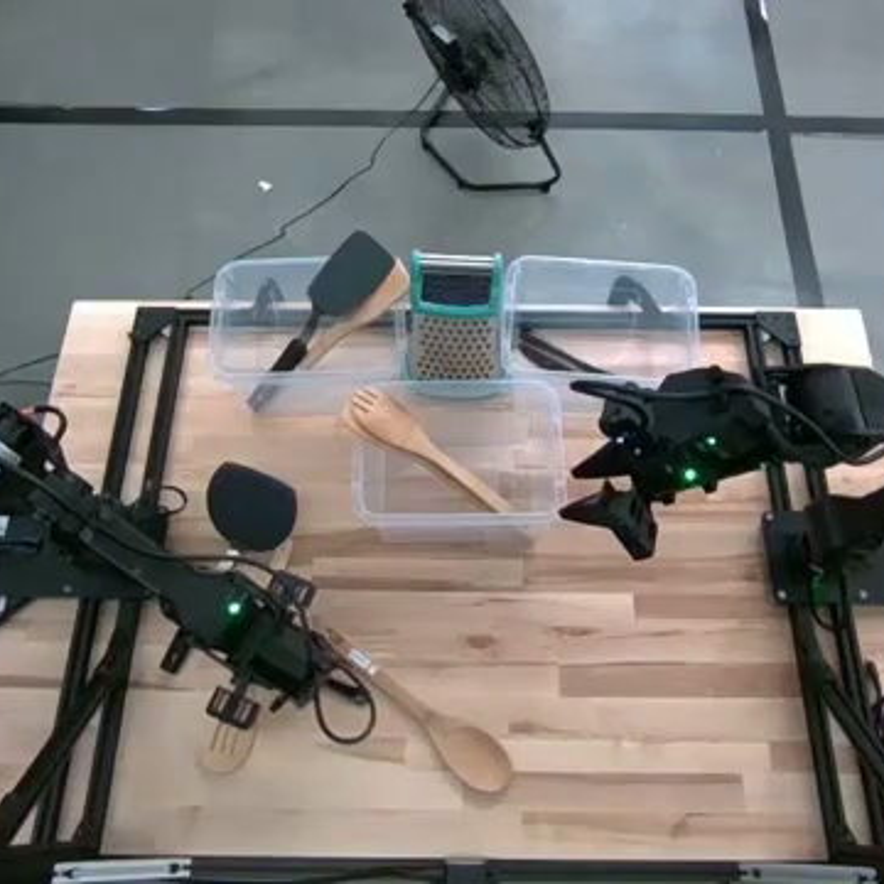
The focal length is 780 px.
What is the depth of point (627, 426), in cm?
66.2
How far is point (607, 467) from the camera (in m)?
0.785
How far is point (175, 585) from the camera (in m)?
0.721
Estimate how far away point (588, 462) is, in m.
0.786
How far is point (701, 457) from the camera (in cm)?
67.1
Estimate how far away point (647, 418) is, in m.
0.684
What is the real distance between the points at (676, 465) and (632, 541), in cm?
8.0
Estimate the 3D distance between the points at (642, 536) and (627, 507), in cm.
2.8
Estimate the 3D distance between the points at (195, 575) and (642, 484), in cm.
42.0
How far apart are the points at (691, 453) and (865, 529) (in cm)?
33.6
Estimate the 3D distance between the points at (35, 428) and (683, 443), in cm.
56.3
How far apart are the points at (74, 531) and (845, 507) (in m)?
0.807
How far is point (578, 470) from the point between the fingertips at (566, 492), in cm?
2.8
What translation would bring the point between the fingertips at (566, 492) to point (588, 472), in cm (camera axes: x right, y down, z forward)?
2.4, -1.9, 1.0
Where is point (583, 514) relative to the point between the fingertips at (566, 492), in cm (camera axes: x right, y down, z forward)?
1.0, 1.8, -4.0
